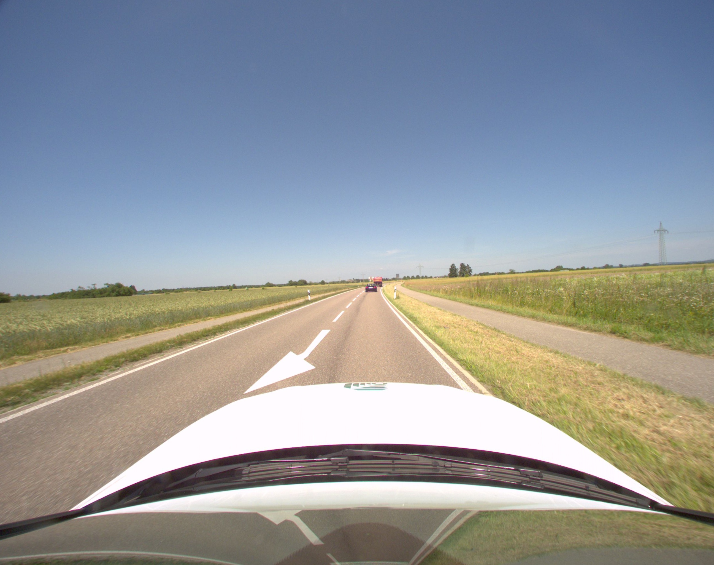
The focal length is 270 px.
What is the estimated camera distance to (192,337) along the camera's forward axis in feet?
25.5

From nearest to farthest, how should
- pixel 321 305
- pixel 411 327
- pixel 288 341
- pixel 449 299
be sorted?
pixel 288 341
pixel 411 327
pixel 321 305
pixel 449 299

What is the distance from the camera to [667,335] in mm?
6908

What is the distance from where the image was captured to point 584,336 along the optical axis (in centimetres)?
797

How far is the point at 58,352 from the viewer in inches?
351

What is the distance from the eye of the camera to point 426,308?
1498cm

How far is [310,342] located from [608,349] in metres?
7.27

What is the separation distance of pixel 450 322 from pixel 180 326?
1400 cm

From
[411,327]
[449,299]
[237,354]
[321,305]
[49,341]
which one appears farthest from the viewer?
[449,299]

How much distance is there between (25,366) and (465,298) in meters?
24.0

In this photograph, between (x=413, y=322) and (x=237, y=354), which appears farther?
(x=413, y=322)

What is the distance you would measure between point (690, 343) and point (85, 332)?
19561 mm

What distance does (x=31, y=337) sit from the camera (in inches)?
365

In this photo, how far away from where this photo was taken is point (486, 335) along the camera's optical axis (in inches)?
304

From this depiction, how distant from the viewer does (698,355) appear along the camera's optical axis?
18.8 feet

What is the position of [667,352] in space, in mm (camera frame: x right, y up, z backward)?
(6960, -1611, -6089)

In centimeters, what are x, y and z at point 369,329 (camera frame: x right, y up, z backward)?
(25, -153, -856)

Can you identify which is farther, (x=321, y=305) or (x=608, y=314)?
(x=321, y=305)

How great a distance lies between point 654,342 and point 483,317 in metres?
5.90

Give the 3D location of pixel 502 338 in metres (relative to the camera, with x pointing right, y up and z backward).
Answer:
(3.89, -1.56, -7.41)

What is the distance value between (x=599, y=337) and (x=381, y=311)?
27.3 feet

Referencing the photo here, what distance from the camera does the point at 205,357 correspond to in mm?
5571
